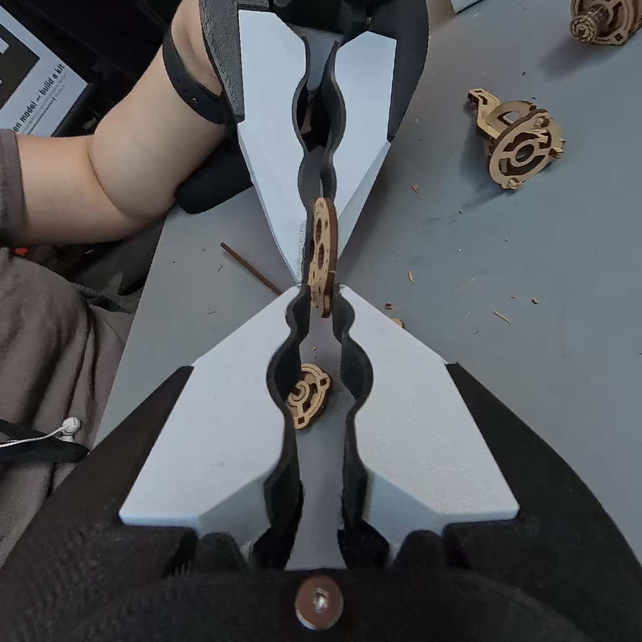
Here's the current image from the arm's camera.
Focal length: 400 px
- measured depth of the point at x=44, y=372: 338 mm
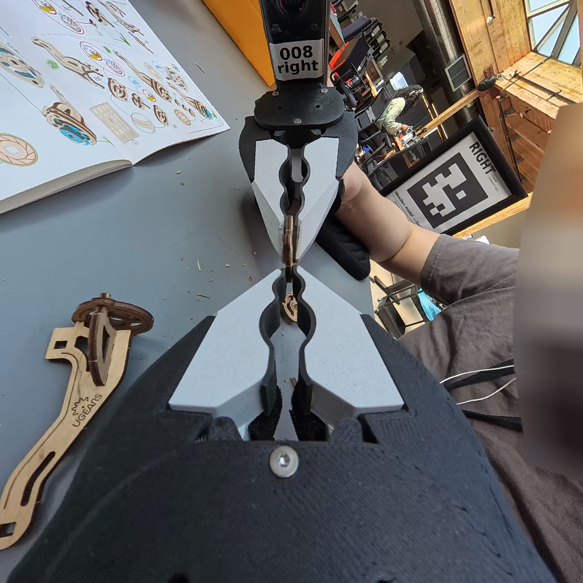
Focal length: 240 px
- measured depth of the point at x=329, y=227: 326 mm
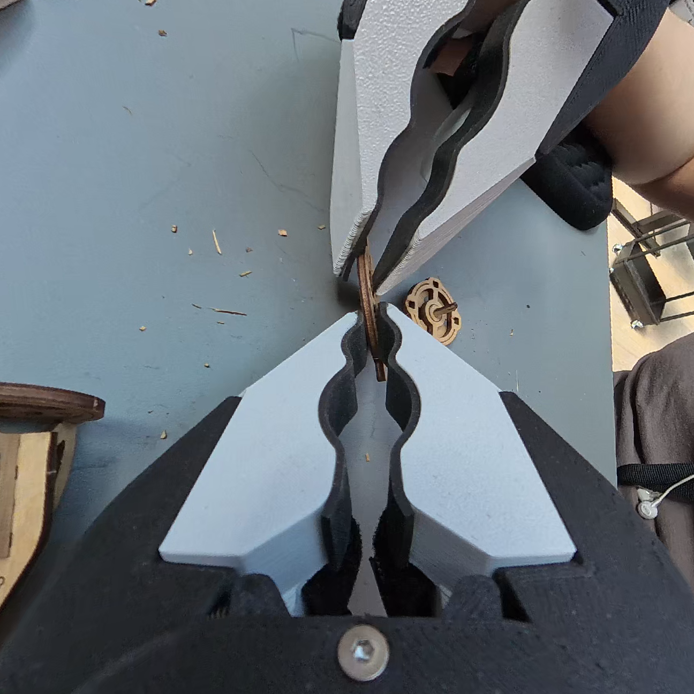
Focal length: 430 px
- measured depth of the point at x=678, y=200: 327 mm
